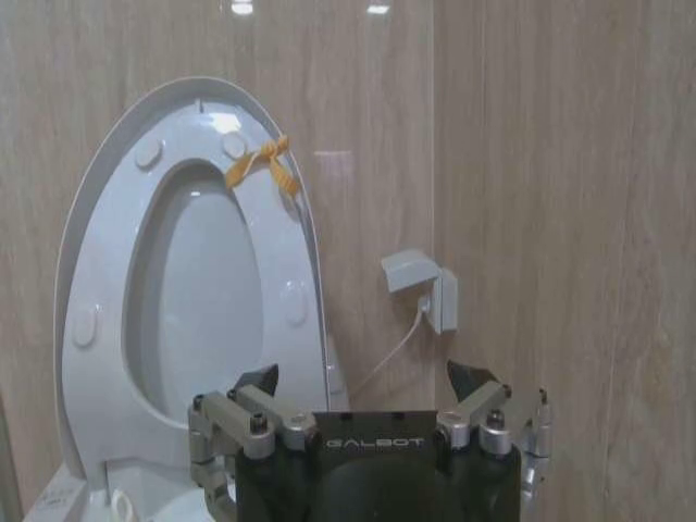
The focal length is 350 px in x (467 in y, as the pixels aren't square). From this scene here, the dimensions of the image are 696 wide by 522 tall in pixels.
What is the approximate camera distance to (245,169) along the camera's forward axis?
1.740 feet

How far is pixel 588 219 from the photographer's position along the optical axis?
0.37m

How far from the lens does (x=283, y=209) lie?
0.53 meters

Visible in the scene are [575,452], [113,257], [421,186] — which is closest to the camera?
[575,452]

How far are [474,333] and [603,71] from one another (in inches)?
15.17

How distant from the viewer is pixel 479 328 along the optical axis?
63.2 centimetres

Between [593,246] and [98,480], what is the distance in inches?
28.08

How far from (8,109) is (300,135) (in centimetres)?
62.0

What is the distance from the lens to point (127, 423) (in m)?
0.50

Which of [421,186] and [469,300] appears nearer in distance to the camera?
[469,300]

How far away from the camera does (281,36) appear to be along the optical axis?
792 mm

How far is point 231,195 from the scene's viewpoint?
0.56 meters

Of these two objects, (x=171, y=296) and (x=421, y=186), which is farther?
(x=421, y=186)

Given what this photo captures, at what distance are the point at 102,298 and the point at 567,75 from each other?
0.65 meters

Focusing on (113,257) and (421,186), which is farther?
(421,186)

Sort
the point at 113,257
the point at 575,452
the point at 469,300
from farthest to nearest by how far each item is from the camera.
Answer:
the point at 469,300 > the point at 113,257 > the point at 575,452

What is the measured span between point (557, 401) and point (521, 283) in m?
0.13

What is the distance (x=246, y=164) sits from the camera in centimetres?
53.1

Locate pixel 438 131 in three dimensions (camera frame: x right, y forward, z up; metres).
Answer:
(0.202, 0.810, 0.231)

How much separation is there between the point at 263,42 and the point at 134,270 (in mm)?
483

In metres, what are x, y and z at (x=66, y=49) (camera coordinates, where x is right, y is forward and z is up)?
(-0.614, 0.750, 0.346)

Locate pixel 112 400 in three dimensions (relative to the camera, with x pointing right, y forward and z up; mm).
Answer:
(-341, 493, -147)

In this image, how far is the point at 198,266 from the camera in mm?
566
